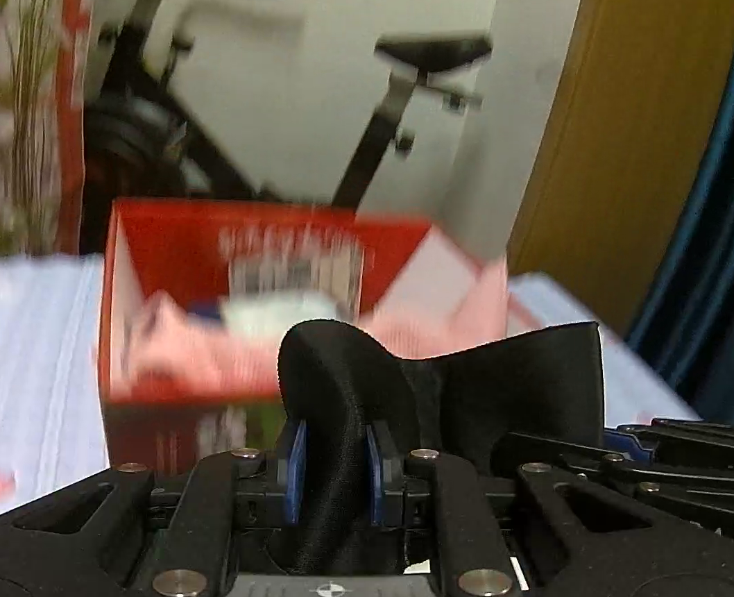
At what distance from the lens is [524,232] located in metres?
0.870

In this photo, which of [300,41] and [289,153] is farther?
[289,153]

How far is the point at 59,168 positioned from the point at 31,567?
1008 mm

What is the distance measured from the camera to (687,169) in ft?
2.601

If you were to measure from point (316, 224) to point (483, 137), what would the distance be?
35.50 inches

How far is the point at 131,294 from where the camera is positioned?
370mm

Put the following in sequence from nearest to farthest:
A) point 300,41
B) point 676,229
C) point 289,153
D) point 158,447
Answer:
point 158,447 → point 676,229 → point 300,41 → point 289,153

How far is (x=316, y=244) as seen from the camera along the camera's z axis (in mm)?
472

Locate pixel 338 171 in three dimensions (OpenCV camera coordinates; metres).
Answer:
(-0.074, -0.344, 1.383)

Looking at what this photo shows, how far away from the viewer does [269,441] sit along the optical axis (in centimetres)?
26.9

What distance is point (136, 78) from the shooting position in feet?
3.174

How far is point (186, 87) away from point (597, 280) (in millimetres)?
1094

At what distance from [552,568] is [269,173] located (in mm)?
1382

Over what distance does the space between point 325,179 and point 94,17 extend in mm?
743

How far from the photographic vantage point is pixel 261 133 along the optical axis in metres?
1.310

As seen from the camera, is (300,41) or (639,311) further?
(300,41)

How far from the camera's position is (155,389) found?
8.89 inches

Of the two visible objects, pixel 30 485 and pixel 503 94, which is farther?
pixel 503 94

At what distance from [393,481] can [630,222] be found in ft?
2.963

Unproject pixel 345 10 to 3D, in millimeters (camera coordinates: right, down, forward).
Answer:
(-46, -739, 1186)

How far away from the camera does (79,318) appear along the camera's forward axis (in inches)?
17.63

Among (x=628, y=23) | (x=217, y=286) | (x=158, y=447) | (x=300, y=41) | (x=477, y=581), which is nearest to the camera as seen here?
(x=477, y=581)

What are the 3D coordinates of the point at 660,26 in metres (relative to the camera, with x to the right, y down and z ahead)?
(0.494, -0.449, 0.672)
